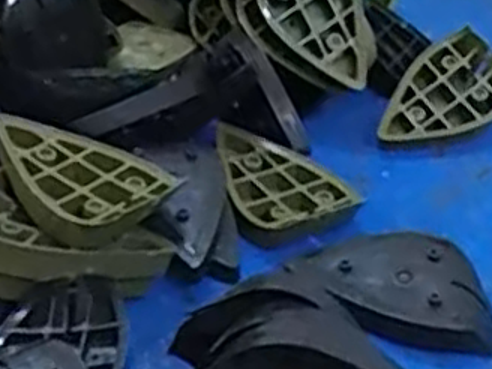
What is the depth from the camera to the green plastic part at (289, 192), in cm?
66.1
